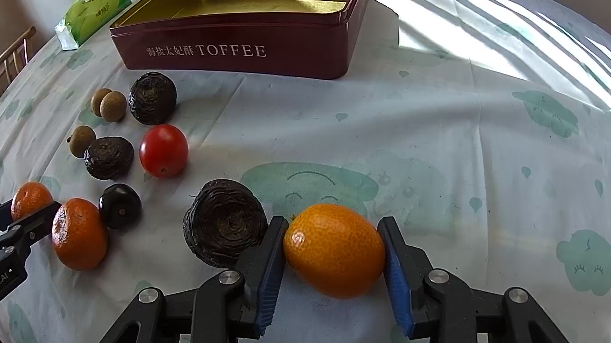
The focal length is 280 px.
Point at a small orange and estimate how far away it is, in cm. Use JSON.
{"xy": [332, 247], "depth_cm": 9.2}
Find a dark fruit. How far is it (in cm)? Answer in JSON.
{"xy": [224, 220], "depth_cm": 10.6}
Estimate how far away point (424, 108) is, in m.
0.174
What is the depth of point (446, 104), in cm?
17.6
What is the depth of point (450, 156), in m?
0.152
